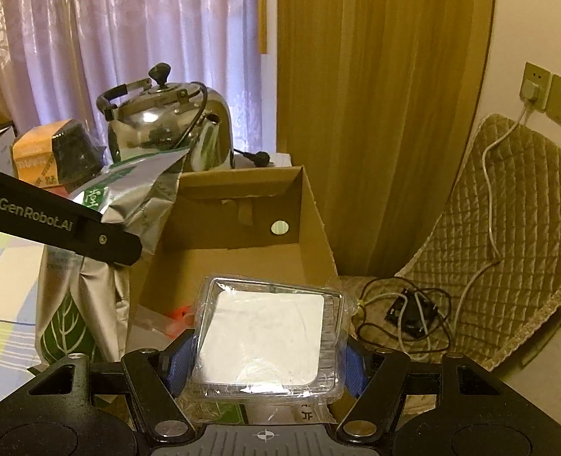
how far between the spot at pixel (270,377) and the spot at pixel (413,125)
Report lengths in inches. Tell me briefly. About 29 inches apart.
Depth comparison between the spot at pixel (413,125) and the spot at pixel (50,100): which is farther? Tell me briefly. Probably the spot at pixel (50,100).
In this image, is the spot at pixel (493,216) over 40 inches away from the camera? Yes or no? No.
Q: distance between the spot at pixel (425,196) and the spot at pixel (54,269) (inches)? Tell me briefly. 35 inches or so.
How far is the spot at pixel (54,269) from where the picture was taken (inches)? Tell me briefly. About 6 inches from the camera.
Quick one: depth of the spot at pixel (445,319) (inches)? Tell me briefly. 27 inches or so.
